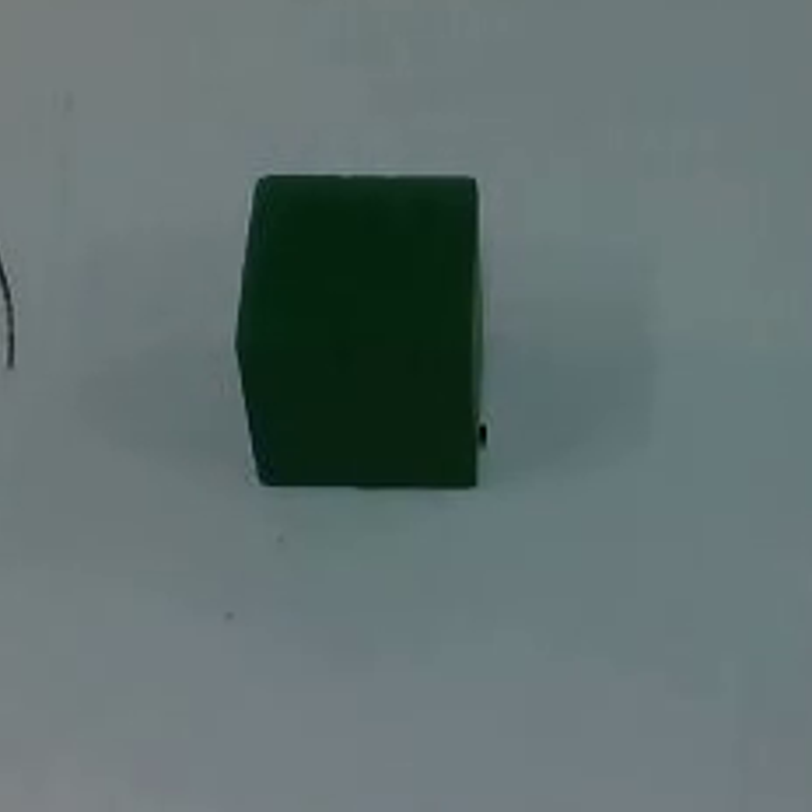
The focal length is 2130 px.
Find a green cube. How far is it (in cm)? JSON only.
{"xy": [358, 309], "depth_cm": 43.6}
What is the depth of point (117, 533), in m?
0.47
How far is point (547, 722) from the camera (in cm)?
43.2
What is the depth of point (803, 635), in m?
0.44
